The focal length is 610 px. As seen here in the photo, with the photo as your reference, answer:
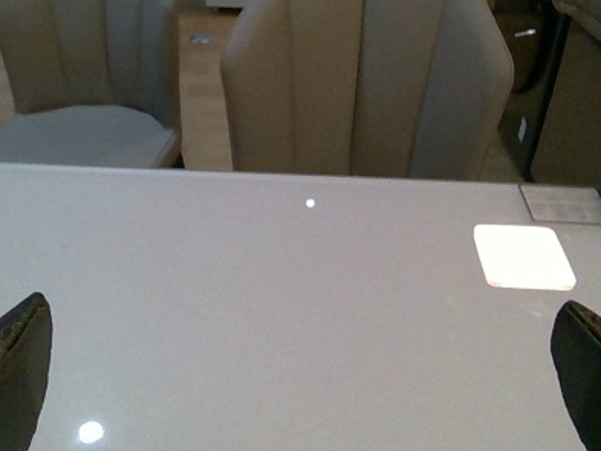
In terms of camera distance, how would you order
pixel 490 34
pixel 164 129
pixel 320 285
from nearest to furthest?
pixel 320 285 → pixel 490 34 → pixel 164 129

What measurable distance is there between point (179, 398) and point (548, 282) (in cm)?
39.3

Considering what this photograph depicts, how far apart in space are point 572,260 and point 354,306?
252 millimetres

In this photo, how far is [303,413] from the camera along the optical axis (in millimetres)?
510

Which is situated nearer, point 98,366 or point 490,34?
point 98,366

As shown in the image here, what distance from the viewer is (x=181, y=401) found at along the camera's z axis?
511mm

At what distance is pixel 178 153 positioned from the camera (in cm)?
152.9

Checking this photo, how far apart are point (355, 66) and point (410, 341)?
0.574 m

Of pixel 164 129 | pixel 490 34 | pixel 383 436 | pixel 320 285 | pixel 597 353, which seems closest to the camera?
pixel 597 353

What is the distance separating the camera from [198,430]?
0.488 metres

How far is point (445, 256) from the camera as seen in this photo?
2.239 ft

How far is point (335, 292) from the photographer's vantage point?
2.069 feet

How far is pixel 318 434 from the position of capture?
0.494m

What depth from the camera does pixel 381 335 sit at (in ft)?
1.928

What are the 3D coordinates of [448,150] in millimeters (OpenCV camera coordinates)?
(241, -124, 1013)

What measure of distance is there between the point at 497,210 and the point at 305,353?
0.330 metres

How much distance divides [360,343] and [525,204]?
1.051ft

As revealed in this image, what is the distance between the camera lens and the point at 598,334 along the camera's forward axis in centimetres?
9.5

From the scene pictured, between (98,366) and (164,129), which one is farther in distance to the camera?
(164,129)

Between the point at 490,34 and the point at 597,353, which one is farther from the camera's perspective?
the point at 490,34

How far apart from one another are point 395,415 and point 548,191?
40.9cm

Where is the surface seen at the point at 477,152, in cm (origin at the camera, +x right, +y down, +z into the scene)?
(28.1, -11.8, 98.8)

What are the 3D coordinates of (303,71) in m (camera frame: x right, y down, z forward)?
(0.005, -0.257, 1.000)
